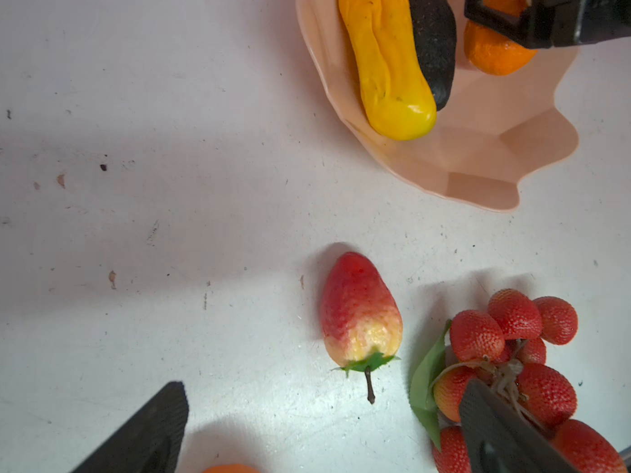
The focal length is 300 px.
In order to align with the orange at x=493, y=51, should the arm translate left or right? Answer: Right
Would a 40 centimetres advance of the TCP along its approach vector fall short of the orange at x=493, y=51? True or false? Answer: False
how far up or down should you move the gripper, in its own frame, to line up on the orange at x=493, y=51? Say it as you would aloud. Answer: Ten centimetres up
